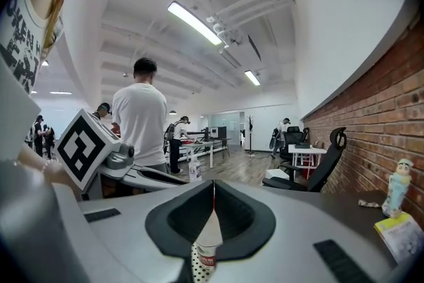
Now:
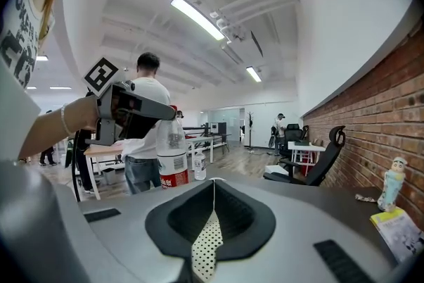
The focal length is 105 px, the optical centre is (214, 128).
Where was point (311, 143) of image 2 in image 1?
[311, 146]
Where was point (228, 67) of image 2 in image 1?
[226, 72]
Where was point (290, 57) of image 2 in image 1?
[287, 59]
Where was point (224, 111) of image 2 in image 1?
[224, 115]
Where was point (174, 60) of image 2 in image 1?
[172, 65]
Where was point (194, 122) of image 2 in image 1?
[194, 126]
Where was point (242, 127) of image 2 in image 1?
[243, 131]
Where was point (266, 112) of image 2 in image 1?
[266, 115]
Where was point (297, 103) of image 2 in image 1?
[296, 106]
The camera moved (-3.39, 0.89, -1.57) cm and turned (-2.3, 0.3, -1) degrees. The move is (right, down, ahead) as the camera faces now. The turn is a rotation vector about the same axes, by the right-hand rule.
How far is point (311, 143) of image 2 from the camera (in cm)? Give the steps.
Match in image 1: (311, 146)
Lens distortion: too large to triangulate
Depth ≈ 152.1 cm
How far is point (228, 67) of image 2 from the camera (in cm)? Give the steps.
Match in image 1: (226, 72)
Lens distortion: too large to triangulate
Depth ≈ 407.2 cm
